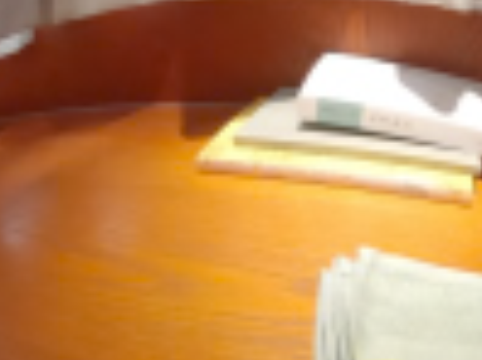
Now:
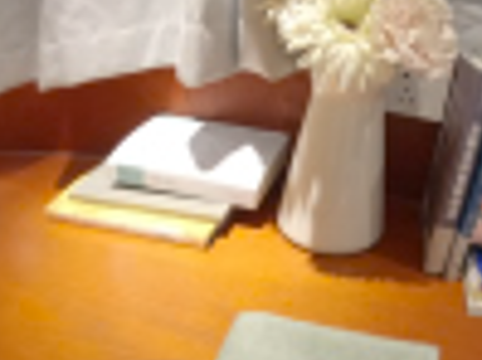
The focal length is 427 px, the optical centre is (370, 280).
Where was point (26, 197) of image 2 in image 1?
[137, 150]
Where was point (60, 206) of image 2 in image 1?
[222, 152]
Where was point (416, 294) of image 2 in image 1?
out of view
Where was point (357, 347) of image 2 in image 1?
out of view
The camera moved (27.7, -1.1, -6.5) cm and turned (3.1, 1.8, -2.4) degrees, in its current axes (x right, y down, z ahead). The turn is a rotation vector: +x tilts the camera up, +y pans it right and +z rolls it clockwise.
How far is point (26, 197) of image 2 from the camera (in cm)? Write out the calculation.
In image 1: (137, 150)
Lens distortion: too large to triangulate
Depth by eye ~ 51.2 cm
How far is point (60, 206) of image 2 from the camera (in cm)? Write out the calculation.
In image 1: (222, 152)
Lens distortion: too large to triangulate
Depth by eye ~ 47.6 cm
